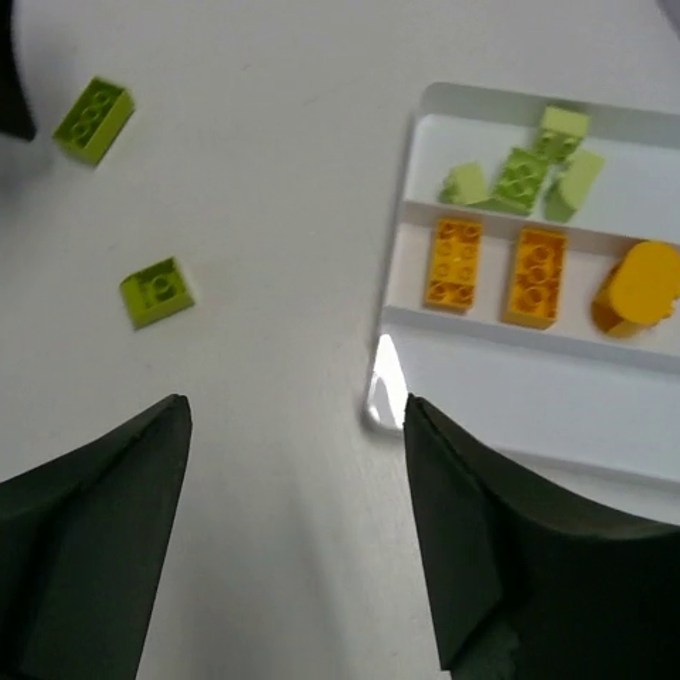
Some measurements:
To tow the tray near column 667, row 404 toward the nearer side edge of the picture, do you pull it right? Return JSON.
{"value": "yes"}
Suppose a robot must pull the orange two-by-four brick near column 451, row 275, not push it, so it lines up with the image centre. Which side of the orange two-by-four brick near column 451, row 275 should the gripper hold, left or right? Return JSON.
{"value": "left"}
